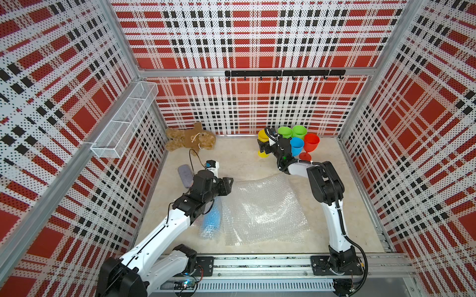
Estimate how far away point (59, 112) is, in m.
0.55
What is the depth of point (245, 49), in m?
0.84
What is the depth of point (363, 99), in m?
1.01
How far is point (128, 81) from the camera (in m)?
0.86
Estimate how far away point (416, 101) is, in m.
0.72
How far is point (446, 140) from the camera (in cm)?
60.9
